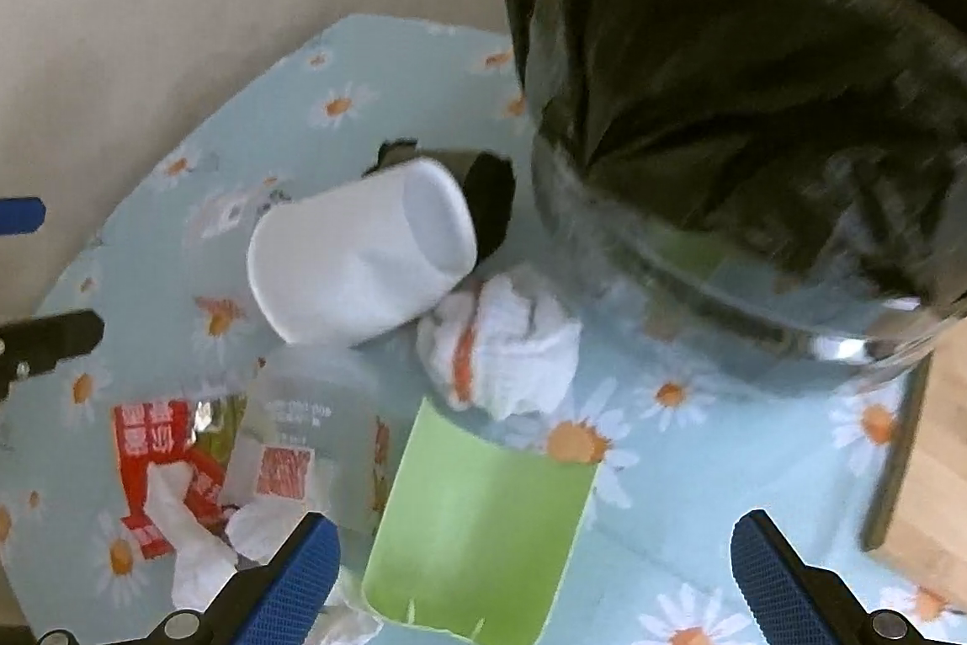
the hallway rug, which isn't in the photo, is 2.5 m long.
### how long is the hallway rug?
the hallway rug is 2.5 m long.

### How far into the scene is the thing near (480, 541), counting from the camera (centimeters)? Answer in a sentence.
The thing near (480, 541) lies at roughly 19 cm from the camera.

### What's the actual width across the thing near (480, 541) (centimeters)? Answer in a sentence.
The real-world width of the thing near (480, 541) is close to 7 cm.

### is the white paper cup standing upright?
no, it's on its side

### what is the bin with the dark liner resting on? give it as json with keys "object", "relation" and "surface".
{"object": "bin with dark liner", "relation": "on", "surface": "light blue daisy-print cloth"}

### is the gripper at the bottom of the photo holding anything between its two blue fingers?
it doesn't look like it's holding anything, the fingers are wide open.

